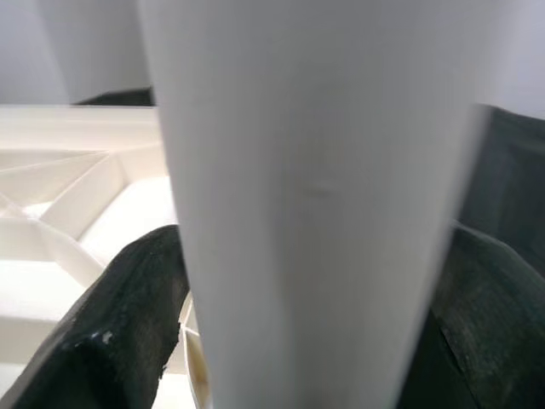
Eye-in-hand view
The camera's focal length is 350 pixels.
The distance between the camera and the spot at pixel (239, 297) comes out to 6.2 centimetres.
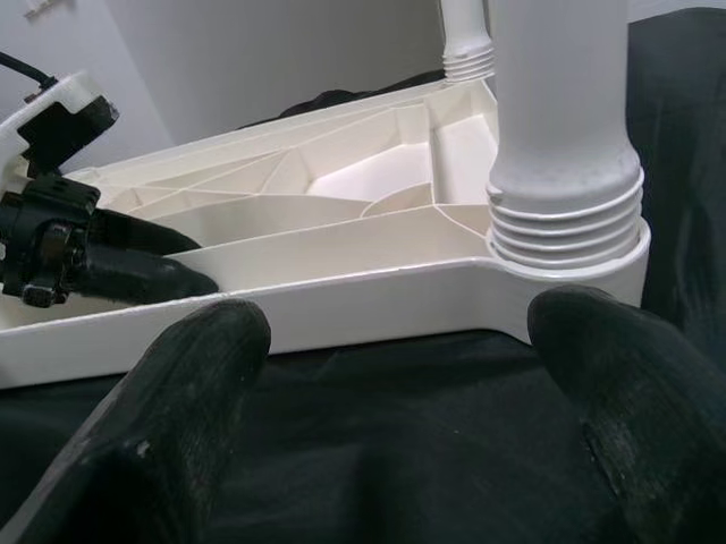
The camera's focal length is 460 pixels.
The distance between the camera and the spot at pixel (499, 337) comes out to 16.9 centimetres.
